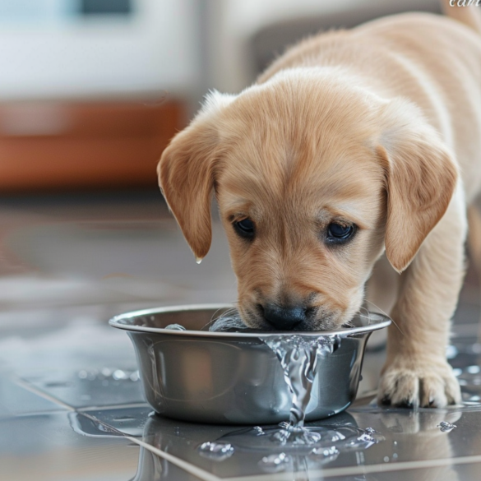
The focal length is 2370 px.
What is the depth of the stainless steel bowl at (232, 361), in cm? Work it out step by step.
Opposite edges: (112, 317), (386, 328)
Actual span ≈ 14.8 cm
Apparent span = √((386 − 112)² + (328 − 317)²) = 274 px
Distance = focal length × actual span / apparent span = 2370 × 14.8 / 274 = 128.0 cm
